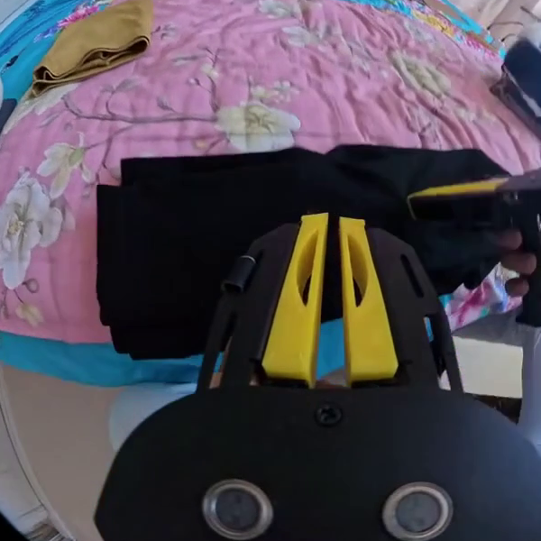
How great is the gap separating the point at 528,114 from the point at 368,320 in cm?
88.1

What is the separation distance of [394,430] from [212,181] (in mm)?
242

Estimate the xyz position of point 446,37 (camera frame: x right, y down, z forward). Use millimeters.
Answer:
(623, -872, 516)

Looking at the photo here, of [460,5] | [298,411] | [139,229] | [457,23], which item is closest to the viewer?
[298,411]

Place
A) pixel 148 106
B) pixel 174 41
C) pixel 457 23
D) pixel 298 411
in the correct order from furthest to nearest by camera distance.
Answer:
pixel 457 23 > pixel 174 41 > pixel 148 106 > pixel 298 411

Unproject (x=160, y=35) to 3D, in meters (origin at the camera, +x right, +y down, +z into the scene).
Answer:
(-0.252, -0.419, 0.337)

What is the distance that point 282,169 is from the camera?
247mm

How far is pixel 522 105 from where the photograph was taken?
37.2cm

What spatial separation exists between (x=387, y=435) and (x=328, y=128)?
342 millimetres

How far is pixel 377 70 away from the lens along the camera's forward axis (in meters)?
0.376

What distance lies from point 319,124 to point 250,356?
1.052ft

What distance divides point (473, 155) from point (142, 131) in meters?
0.487

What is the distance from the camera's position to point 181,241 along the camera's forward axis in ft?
0.733

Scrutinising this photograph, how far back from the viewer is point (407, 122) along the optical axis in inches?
12.71

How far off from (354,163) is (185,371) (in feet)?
0.987

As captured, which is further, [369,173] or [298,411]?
[369,173]

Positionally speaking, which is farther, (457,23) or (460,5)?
(460,5)

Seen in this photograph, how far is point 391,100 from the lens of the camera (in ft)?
1.122

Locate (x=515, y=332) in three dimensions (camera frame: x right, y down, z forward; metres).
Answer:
(0.580, 0.195, 0.431)

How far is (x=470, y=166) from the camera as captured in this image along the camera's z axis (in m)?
0.279

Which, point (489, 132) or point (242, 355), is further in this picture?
point (489, 132)

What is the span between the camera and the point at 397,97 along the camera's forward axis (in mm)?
346

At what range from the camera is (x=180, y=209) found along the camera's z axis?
0.230m
